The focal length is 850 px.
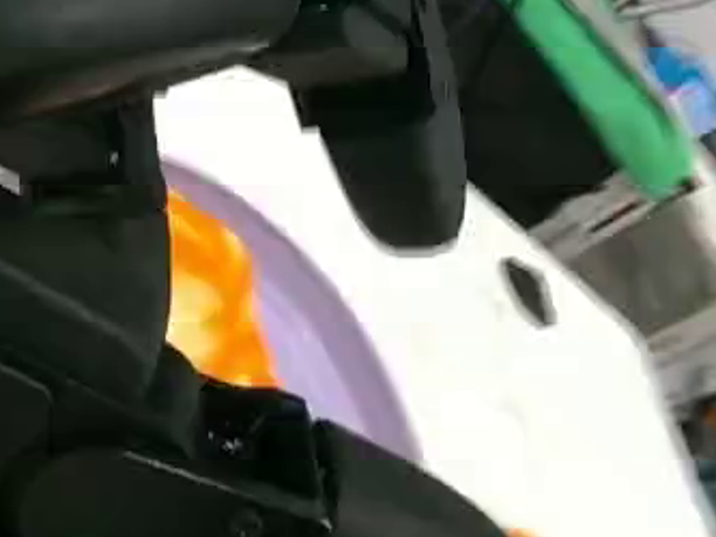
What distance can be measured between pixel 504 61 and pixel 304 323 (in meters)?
0.634

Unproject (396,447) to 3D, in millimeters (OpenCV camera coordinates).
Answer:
(15, 72, 343)

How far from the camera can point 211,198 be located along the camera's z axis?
34.5 cm

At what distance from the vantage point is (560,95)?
951 millimetres

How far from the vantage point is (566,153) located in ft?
3.292

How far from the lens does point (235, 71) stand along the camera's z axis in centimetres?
49.2

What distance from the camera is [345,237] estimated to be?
18.56 inches

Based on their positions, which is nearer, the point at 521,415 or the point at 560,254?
the point at 521,415

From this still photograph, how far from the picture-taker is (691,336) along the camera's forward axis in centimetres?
136.1

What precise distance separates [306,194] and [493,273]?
19.3cm

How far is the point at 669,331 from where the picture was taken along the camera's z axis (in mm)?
1392

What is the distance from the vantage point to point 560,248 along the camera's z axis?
1.103m

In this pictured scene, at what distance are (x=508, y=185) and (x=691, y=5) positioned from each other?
0.891 m

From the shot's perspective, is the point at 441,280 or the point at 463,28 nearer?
the point at 441,280

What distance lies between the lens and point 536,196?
104.5cm

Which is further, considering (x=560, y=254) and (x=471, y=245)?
(x=560, y=254)

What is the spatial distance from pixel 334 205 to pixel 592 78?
0.559 m

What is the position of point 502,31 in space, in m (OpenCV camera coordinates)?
(0.151, -0.251, 0.894)

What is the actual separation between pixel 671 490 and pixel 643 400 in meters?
0.086

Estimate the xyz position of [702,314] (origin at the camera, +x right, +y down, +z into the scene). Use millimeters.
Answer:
(533, 72, 1343)
